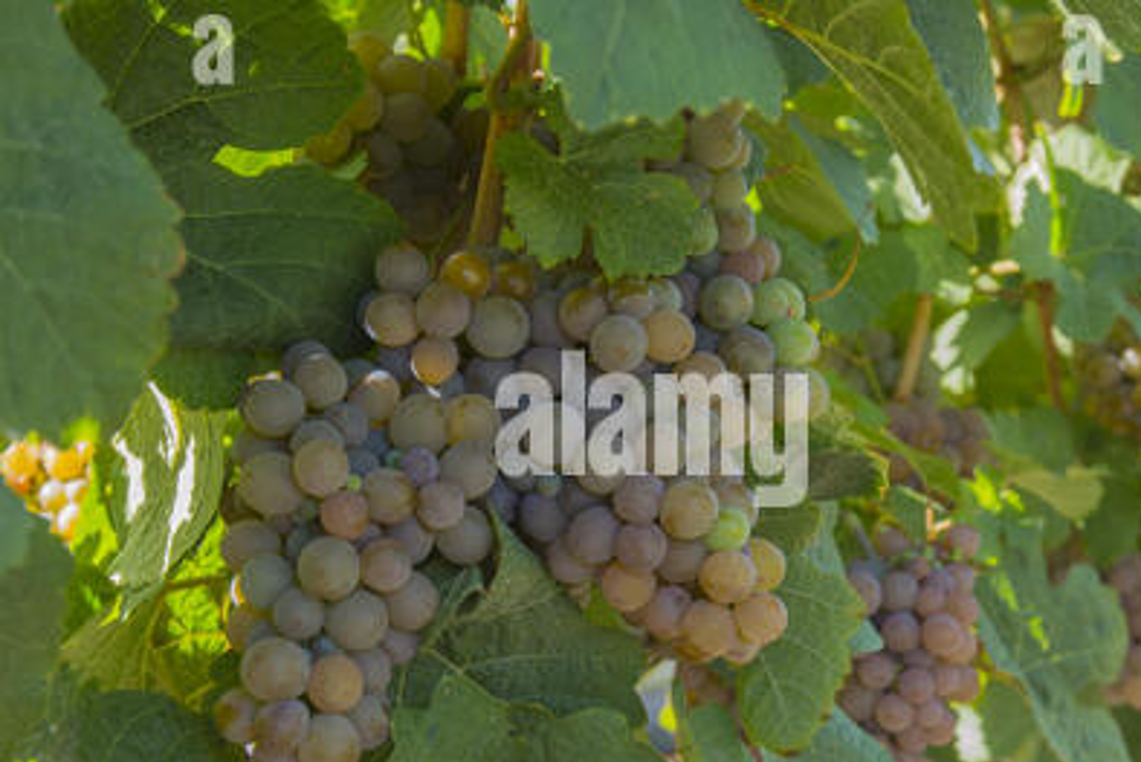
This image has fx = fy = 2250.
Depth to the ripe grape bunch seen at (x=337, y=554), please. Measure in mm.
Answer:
The z-distance from the camera to the ripe grape bunch seen at (x=337, y=554) is 545mm.
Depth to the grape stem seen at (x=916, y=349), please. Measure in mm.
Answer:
The z-distance from the camera to the grape stem seen at (x=916, y=349) is 964mm.
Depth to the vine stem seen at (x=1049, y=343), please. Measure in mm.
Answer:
The z-distance from the camera to the vine stem seen at (x=1049, y=343) is 1033mm.
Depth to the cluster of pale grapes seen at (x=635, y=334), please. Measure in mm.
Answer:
The z-distance from the camera to the cluster of pale grapes seen at (x=635, y=334) is 574mm.
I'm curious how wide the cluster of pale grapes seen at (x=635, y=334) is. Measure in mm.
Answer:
The cluster of pale grapes seen at (x=635, y=334) is approximately 91mm in width.
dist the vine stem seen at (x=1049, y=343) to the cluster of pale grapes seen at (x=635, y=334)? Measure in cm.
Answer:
The estimated distance from the cluster of pale grapes seen at (x=635, y=334) to the vine stem seen at (x=1049, y=343) is 49.6cm.
